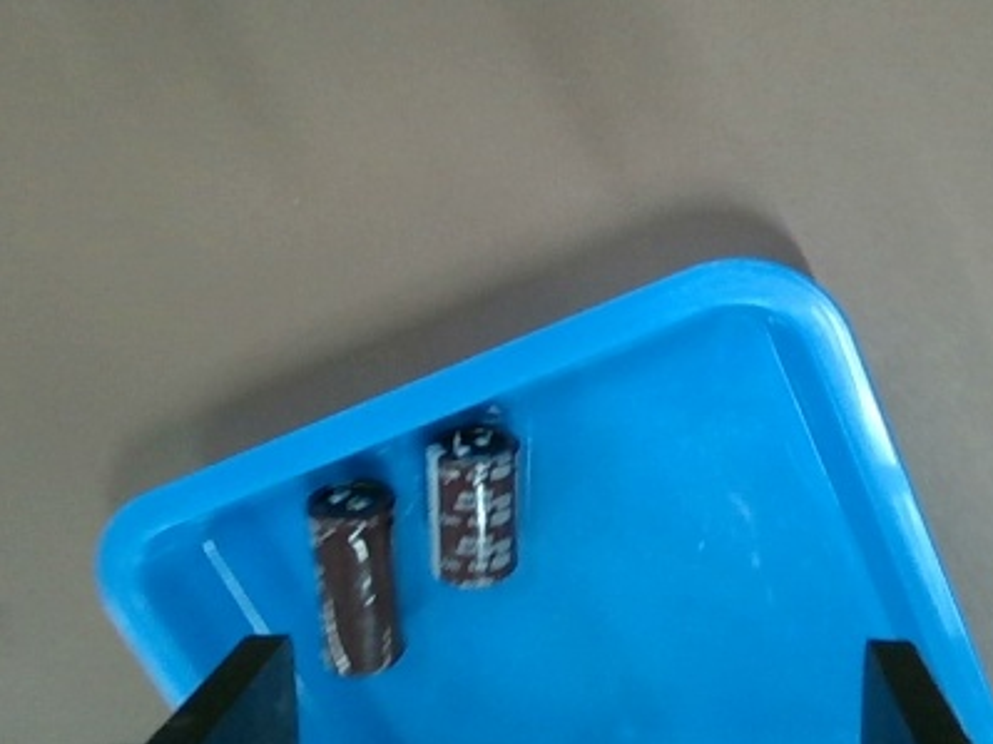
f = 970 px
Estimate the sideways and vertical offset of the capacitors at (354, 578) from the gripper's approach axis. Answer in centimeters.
Shift 8.4 centimeters to the left and 3.4 centimeters down.
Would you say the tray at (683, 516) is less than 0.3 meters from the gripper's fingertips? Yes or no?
yes
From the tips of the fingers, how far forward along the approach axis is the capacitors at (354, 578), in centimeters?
Something like 15.1 centimeters.
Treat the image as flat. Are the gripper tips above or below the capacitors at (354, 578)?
The gripper tips appear below the capacitors at (354, 578) in the image.
